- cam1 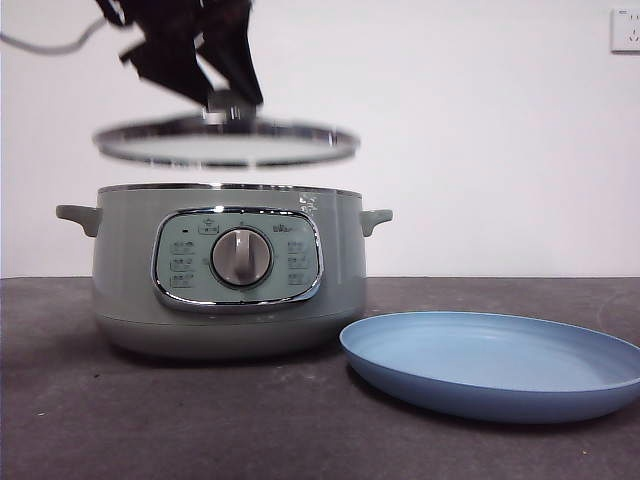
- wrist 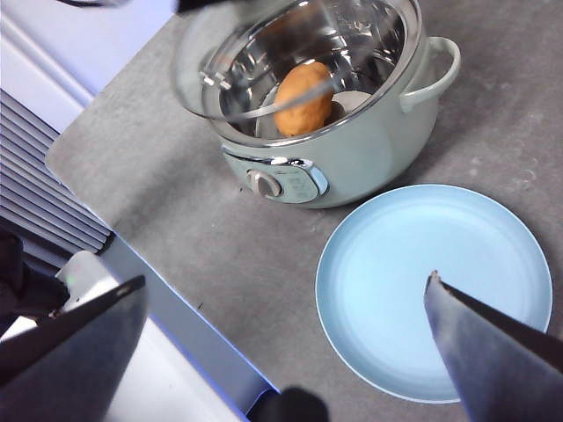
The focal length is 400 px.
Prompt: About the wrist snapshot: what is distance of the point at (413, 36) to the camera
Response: Around 35cm.

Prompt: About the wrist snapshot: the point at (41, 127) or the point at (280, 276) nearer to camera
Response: The point at (280, 276).

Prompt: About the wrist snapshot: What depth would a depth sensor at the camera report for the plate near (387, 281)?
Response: Around 39cm.

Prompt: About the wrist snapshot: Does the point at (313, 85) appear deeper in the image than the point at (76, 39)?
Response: Nope.

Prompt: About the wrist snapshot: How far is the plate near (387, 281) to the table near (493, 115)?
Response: Around 22cm.

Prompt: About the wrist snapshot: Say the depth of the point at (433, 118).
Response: Around 41cm.

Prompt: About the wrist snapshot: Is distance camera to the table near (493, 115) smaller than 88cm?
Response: Yep.

